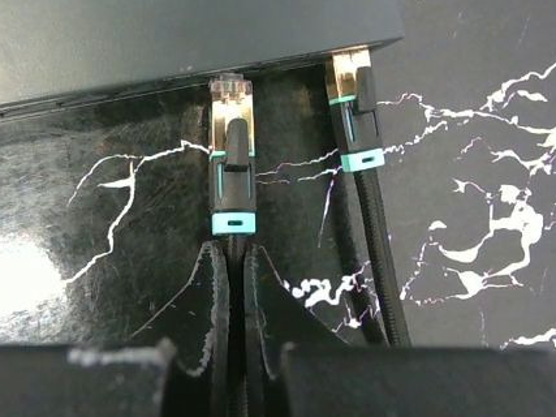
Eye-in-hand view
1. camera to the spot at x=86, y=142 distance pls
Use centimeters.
~14.1 centimeters
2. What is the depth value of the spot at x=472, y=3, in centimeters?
~17.6 centimeters
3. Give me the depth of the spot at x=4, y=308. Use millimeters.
~138 millimeters
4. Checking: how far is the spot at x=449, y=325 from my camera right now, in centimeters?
~18.1 centimeters
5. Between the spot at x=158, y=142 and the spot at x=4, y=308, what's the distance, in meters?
~0.063 meters
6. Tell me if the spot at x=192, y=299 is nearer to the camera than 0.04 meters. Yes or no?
no
